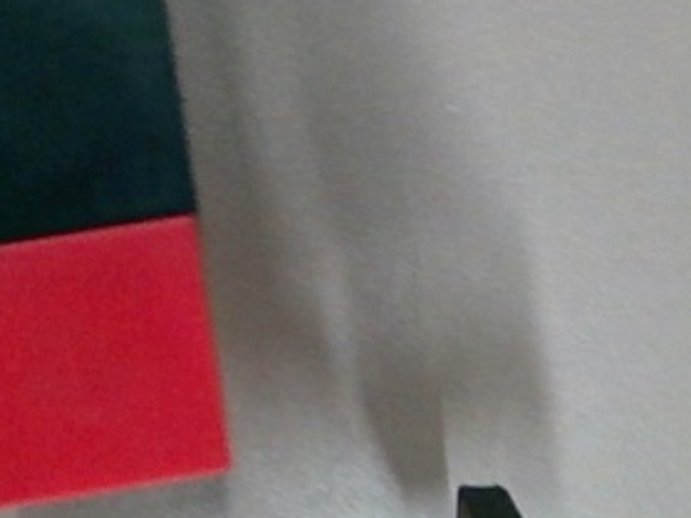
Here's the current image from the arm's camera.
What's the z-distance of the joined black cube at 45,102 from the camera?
Approximately 4.4 inches.

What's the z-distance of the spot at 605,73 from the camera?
Approximately 6.4 inches.

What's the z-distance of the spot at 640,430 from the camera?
Approximately 6.7 inches.

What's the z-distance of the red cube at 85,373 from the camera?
Approximately 4.5 inches.

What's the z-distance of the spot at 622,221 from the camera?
Approximately 6.5 inches.

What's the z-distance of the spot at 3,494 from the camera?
Approximately 4.6 inches.

